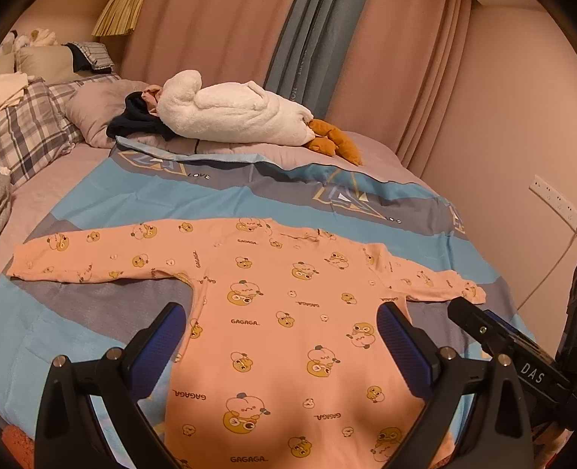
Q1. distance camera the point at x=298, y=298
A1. 32.6 cm.

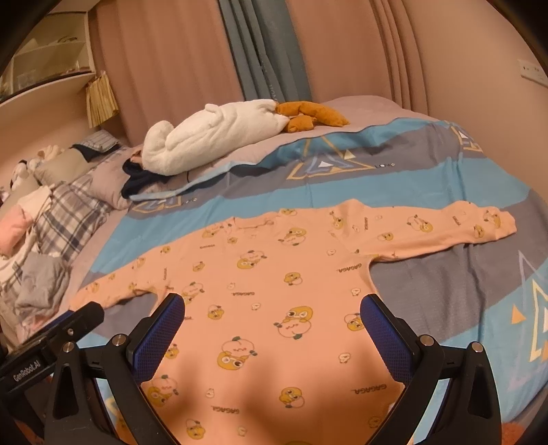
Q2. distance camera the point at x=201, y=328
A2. 25.6 cm.

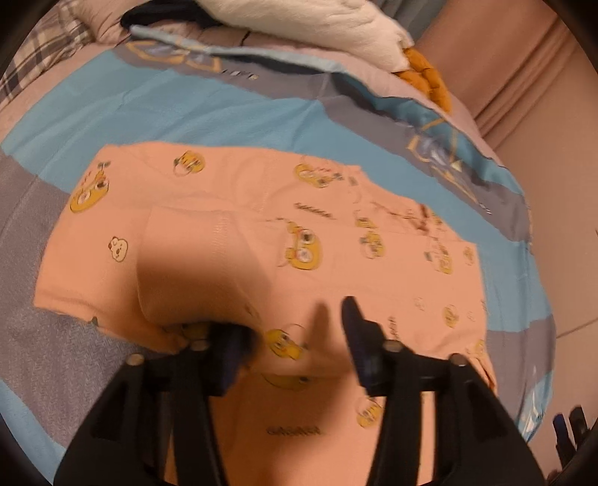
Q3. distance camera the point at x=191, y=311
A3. 8.9 cm.

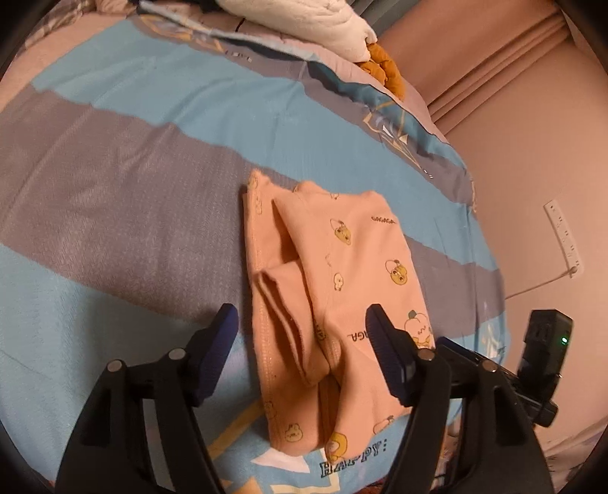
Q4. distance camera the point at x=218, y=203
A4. 17.9 cm.

